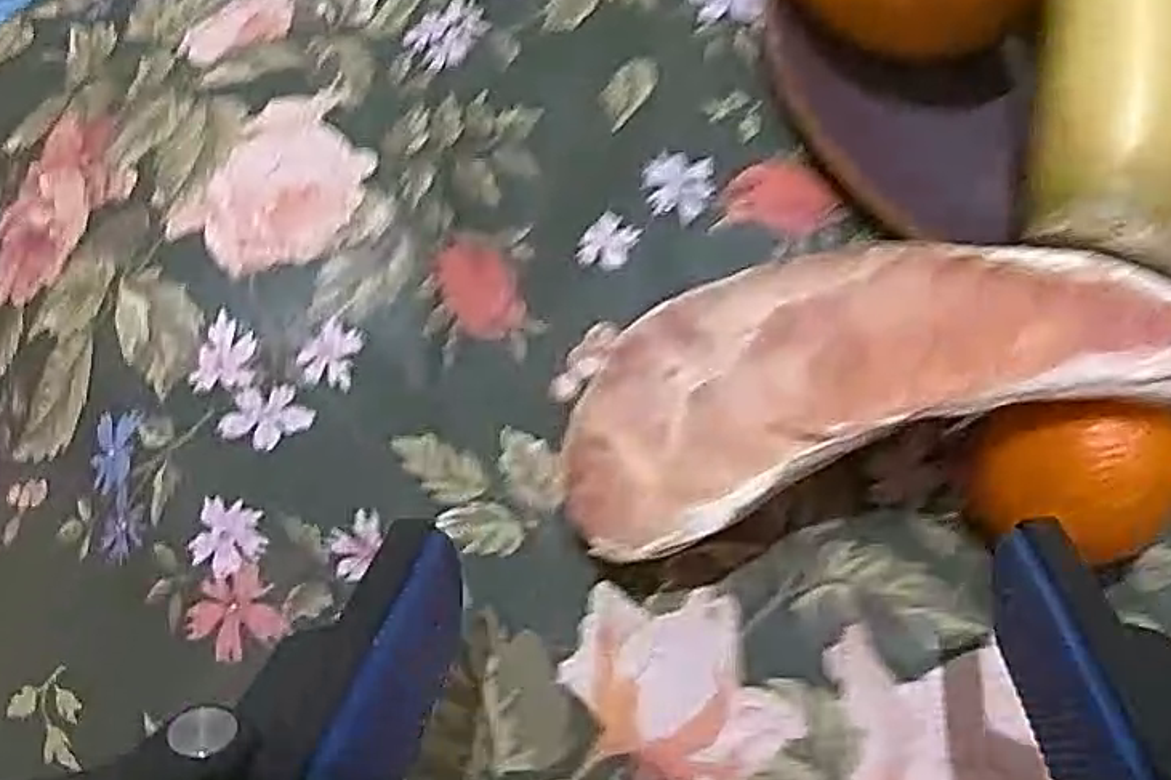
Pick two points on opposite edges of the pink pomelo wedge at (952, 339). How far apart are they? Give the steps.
Actual span ≈ 9.7 cm
Edges: (564, 454), (1163, 277)
Span in pixels = sqrt((1163 - 564)^2 + (454 - 277)^2) = 625 px
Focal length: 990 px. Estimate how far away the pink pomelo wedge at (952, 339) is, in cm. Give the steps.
Distance = focal length * actual span / span in pixels = 990 * 9.7 / 625 = 15.4 cm
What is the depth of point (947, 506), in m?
0.161
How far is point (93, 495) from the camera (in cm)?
14.2
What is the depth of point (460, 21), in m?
0.225
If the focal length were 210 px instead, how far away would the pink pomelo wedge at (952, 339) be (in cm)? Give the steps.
Distance = focal length * actual span / span in pixels = 210 * 9.7 / 625 = 3.3 cm
